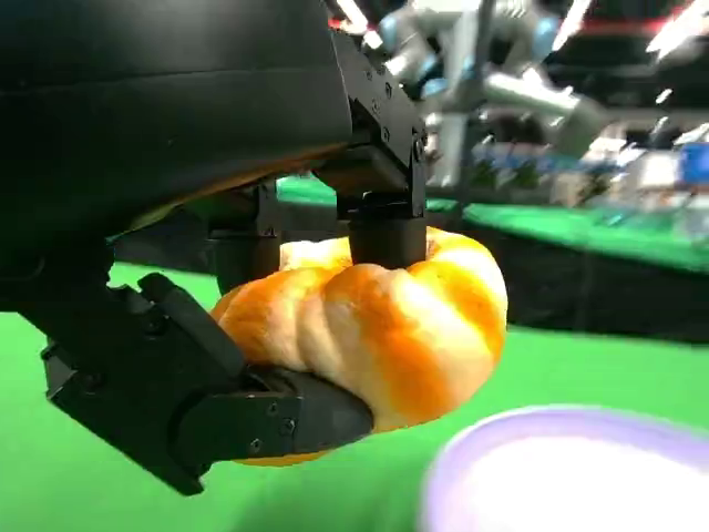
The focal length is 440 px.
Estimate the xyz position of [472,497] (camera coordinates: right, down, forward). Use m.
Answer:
(0.049, 0.100, 0.188)

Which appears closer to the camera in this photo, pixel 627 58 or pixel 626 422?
pixel 626 422

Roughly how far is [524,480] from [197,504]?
14.8cm

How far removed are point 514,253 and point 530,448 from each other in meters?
0.55

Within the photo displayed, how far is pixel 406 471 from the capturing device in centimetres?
21.4

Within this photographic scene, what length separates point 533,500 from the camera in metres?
0.19

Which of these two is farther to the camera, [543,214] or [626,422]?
[543,214]

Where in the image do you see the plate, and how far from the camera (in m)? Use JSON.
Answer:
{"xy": [565, 477], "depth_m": 0.209}

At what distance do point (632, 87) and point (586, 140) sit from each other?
336.0 centimetres

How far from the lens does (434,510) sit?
0.548 feet

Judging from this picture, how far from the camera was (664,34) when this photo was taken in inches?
144.39

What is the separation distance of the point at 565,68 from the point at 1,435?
15.393ft

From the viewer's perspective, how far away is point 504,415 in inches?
8.89

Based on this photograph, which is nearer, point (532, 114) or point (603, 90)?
point (532, 114)

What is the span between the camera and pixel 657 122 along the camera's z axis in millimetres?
3843

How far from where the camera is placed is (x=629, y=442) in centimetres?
22.9

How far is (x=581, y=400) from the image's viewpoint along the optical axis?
0.30 m

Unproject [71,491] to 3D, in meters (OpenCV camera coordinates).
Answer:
(-0.125, 0.097, 0.187)

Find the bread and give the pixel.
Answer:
(389, 321)
